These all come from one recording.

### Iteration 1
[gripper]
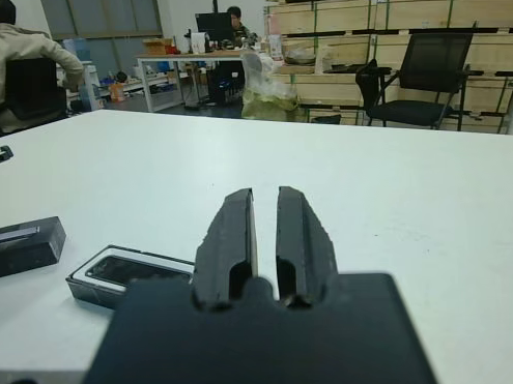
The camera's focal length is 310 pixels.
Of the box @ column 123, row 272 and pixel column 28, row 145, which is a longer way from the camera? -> Pixel column 28, row 145 is farther.
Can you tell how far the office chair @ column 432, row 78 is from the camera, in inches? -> The depth is 81.8 in.

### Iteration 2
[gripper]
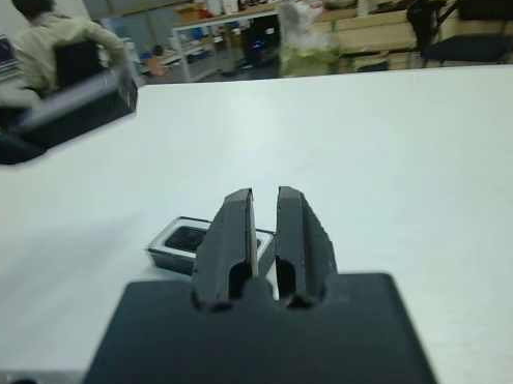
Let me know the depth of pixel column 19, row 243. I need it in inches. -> 13.7 in or so.
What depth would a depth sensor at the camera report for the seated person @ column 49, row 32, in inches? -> About 69.3 in.
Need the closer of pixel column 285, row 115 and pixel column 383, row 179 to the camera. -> Should be pixel column 383, row 179.

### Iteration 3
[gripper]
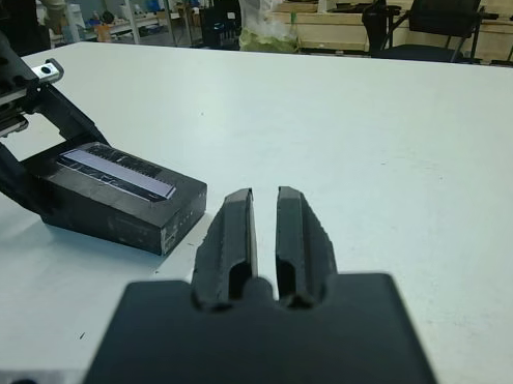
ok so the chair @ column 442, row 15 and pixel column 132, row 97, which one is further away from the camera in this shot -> That's the chair @ column 442, row 15.
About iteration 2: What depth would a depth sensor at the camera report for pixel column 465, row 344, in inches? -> Roughly 6.6 in from the viewpoint.
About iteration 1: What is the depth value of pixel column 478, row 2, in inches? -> Estimated at 81.3 in.
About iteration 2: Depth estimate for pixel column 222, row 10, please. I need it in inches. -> Approximately 133.4 in.
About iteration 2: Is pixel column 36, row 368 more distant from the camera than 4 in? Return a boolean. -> true
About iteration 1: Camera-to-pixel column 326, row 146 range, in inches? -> 22.1 in or so.
